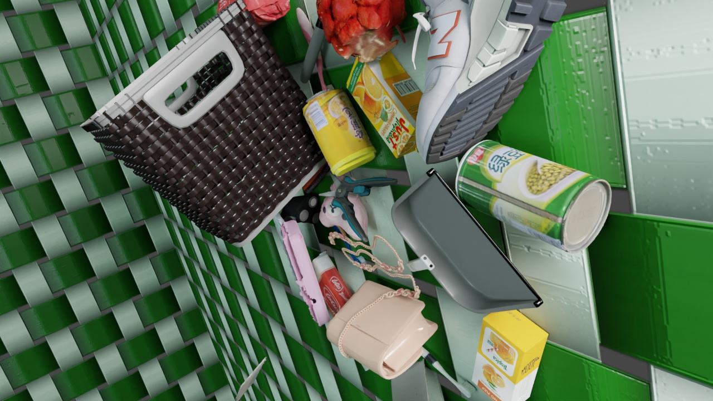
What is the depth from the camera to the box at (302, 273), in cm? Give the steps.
Edges: (286, 221), (321, 325)
Real size parallel to the image plane ≈ 20.2 cm
Size in pixels = √((321 - 286)² + (325 - 221)²) = 110 px
Focal length ≈ 510 px
Distance from the camera = focal length · real size / size in pixels = 510 · 20.2 / 110 = 93.7 cm
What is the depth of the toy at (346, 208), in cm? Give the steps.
Edges: (332, 175), (367, 241)
Real size parallel to the image plane ≈ 11.5 cm
Size in pixels = √((367 - 332)² + (241 - 175)²) = 75 px
Distance from the camera = focal length · real size / size in pixels = 510 · 11.5 / 75 = 78.2 cm
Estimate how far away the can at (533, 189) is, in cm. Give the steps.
Edges: (458, 165), (604, 223)
Real size parallel to the image plane ≈ 14.1 cm
Size in pixels = √((604 - 458)² + (223 - 165)²) = 157 px
Distance from the camera = focal length · real size / size in pixels = 510 · 14.1 / 157 = 45.8 cm
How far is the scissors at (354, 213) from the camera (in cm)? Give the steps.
Edges: (387, 177), (356, 240)
Real size parallel to the image plane ≈ 10.0 cm
Size in pixels = √((387 - 356)² + (240 - 177)²) = 70 px
Distance from the camera = focal length · real size / size in pixels = 510 · 10.0 / 70 = 72.9 cm
